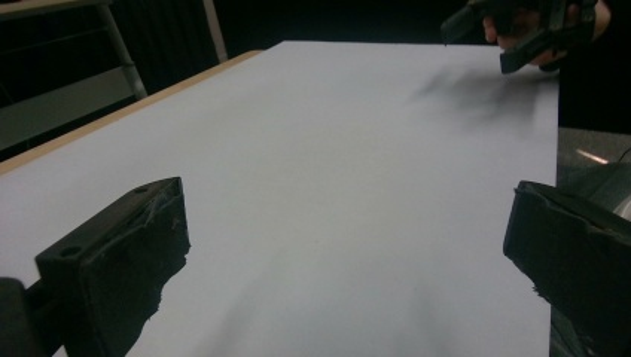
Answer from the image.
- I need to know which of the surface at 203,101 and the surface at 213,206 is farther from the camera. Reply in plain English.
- The surface at 203,101, by depth.
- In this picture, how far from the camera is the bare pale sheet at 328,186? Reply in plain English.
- It's about 26.9 cm away.
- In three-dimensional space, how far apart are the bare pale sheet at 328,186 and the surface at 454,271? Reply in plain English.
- Roughly 11.7 cm.
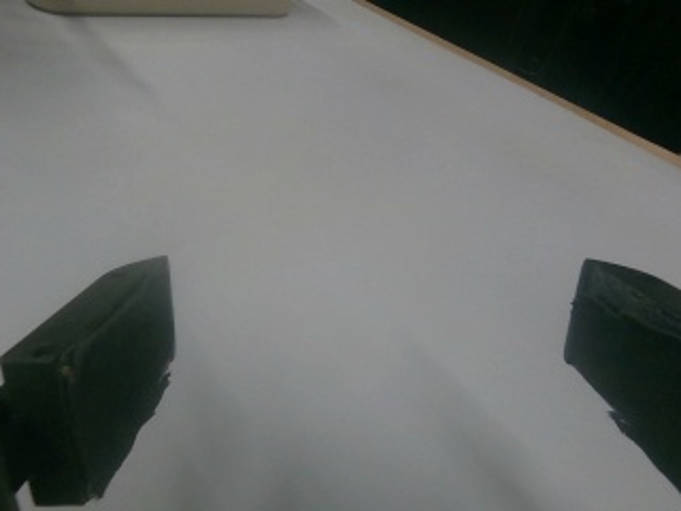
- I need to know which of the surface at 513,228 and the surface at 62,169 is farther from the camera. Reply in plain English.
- The surface at 513,228, by depth.
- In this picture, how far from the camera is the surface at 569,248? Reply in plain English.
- It's about 26.3 cm away.
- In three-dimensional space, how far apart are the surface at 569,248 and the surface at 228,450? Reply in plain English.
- Roughly 21.3 cm.
